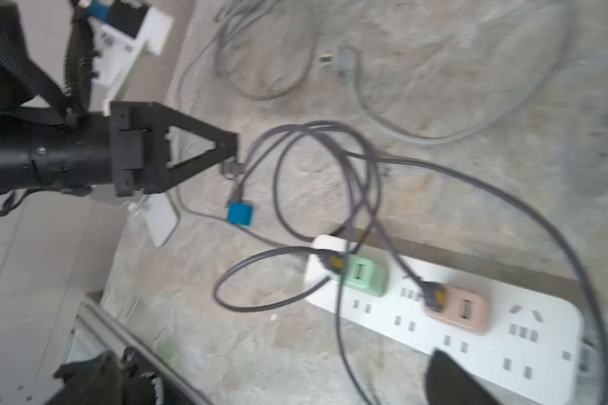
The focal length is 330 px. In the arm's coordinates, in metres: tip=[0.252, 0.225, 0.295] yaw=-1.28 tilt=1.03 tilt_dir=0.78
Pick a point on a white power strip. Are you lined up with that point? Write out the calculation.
White power strip: at (526, 353)
Where the gripper would land if it went straight down: (456, 340)
Offset right in the picture: about 0.047 m
Offset up in the picture: about -0.006 m
Picture right, in the arm's axes = (cos(yaw), sin(yaw)) = (cos(-1.28), sin(-1.28)) = (0.287, -0.958)
Picture up, in the arm's axes = (-sin(yaw), cos(yaw)) = (0.958, 0.287)
Move = offset right * picture right + offset up * picture up = 0.047 * (0.287, -0.958) + (-0.006) * (0.958, 0.287) = (0.008, -0.047) m
Goal = tip + move = (0.252, 0.225) + (0.008, -0.047) = (0.260, 0.178) m
Distance to move = sqrt(0.008^2 + (-0.047)^2) = 0.048 m
Lined up (within 0.02 m)? 0.048 >= 0.02, so no
